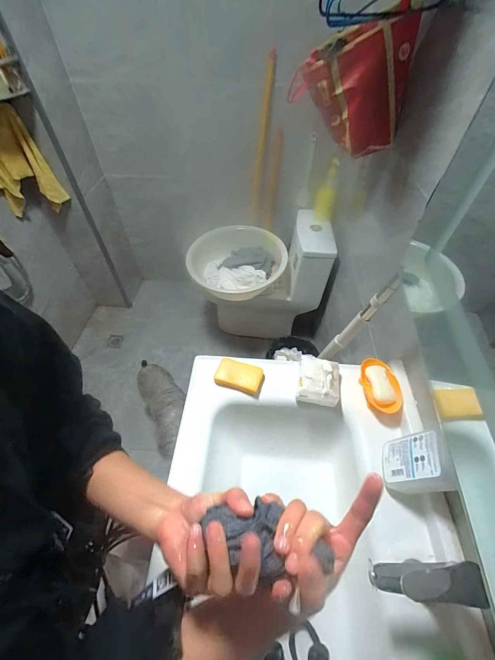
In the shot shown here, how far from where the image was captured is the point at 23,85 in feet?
3.350

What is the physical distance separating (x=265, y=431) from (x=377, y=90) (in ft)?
3.128

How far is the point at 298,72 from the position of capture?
32.00 inches

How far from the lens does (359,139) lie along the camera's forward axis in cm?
102.5

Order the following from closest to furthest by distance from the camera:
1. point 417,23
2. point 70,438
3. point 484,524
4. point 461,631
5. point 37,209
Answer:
point 70,438, point 461,631, point 484,524, point 417,23, point 37,209

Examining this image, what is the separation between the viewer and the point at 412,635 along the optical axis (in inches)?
16.67

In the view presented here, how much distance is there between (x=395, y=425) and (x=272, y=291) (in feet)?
3.207

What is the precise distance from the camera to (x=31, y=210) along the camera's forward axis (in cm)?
136.2

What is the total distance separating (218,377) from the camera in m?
0.666

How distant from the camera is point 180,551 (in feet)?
0.881

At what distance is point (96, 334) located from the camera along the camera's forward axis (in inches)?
66.18

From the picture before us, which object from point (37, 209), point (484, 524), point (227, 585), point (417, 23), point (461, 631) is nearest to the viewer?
point (227, 585)

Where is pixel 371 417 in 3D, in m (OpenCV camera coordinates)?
(0.275, 0.194, 0.638)

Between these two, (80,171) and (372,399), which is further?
(80,171)

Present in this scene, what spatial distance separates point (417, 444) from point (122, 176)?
1704 millimetres

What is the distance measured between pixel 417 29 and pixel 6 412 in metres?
1.043

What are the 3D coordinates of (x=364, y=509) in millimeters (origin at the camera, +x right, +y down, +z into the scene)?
(107, 164, 264)

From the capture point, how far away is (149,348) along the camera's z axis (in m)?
1.639

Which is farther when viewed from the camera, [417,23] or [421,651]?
[417,23]

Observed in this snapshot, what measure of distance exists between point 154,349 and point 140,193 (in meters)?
0.866

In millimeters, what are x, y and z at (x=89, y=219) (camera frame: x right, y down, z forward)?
(-792, -553, 1441)

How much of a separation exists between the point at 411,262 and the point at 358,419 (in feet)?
3.338

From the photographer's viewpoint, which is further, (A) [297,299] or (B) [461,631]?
(A) [297,299]
